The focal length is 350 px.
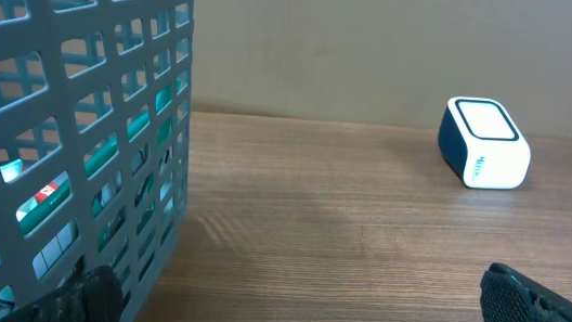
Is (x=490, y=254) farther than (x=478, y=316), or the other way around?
(x=490, y=254)

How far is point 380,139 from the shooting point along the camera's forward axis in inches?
22.72

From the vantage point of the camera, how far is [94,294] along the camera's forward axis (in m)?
0.08

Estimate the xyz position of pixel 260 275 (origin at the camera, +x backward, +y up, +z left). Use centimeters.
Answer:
(-31.9, -10.4, 2.3)

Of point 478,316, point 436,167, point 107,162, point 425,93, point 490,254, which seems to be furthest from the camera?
point 425,93

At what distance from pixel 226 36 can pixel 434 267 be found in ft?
1.48

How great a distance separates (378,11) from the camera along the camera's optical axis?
0.54m

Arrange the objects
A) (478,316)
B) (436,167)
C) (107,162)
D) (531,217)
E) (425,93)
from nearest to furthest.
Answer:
(107,162) → (478,316) → (531,217) → (436,167) → (425,93)

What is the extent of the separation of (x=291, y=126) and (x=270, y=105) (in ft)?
0.20

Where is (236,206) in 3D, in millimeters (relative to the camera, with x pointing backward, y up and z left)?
(-407, -52, 56)

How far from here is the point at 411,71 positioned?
57.9 centimetres

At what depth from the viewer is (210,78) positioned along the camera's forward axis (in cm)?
60.6

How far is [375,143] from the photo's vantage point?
56.4 cm

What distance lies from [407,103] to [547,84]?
0.785 feet

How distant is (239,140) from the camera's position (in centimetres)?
54.7

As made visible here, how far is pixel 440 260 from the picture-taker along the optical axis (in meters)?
0.34

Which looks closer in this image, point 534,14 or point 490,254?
point 490,254

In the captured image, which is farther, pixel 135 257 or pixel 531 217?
pixel 531 217

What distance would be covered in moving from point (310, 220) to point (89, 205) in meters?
0.25

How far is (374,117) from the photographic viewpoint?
627 mm

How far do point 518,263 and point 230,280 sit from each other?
28.7 cm

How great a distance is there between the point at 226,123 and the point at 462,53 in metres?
0.41

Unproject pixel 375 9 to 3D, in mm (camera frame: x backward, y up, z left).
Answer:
(-533, 234, -138)
